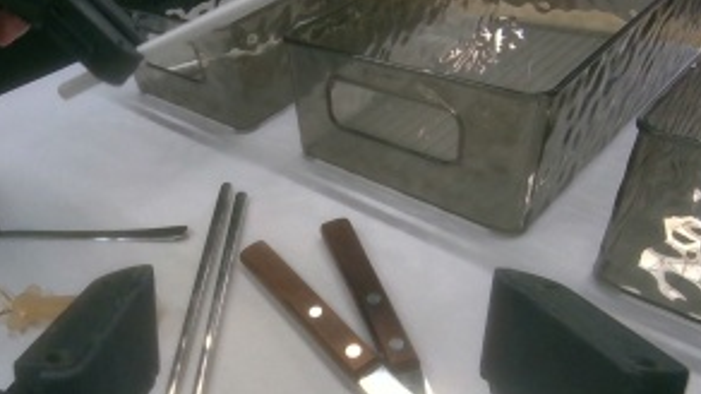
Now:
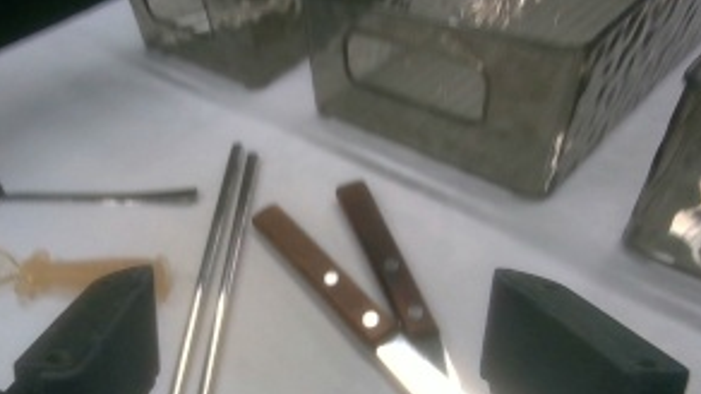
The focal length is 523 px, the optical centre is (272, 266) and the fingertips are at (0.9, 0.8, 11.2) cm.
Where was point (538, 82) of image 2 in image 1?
[508, 126]
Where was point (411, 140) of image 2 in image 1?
[393, 180]
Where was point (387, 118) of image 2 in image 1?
[370, 160]
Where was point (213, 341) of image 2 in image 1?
[201, 373]
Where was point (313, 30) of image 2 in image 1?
[298, 77]
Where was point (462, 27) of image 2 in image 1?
[437, 74]
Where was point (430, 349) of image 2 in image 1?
[412, 379]
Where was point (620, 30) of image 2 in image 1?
[581, 78]
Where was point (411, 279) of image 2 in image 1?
[393, 313]
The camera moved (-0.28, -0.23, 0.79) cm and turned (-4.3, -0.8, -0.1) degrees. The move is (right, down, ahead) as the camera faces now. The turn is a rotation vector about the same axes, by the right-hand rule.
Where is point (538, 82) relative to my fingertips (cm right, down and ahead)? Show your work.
Match in image 1: (508, 126)
Lens distortion: small, but the parallax is too slight for a reliable depth
Depth by eye: about 20.8 cm
Right of the camera = (x - centre x) * depth / focal length = (538 - 272) * 20.8 / 523 = 10.6 cm
Down from the camera = (y - centre y) * depth / focal length = (82 - 266) * 20.8 / 523 = -7.3 cm
Offset = (right, down, depth) - fingertips = (10.6, -7.3, 20.8) - (0.9, 0.8, 11.2) = (9.7, -8.1, 9.6) cm
Would the fingertips close on that exact spot? no
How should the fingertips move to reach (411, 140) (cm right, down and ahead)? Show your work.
Match in image 1: (393, 180)
Lens distortion: small
Corrected for the turn = (393, 180) rotated by (4.3, 0.8, 0.1) degrees = (403, 139)
Disparity in x = 403 - 411 = -8 px, too small to triangulate
Depth by eye: about 28.0 cm
Right of the camera = (x - centre x) * depth / focal length = (411 - 272) * 28.0 / 523 = 7.4 cm
Down from the camera = (y - centre y) * depth / focal length = (140 - 266) * 28.0 / 523 = -6.7 cm
Offset = (right, down, depth) - fingertips = (7.4, -6.7, 28.0) - (0.9, 0.8, 11.2) = (6.5, -7.5, 16.8) cm
Would the fingertips close on that exact spot? no
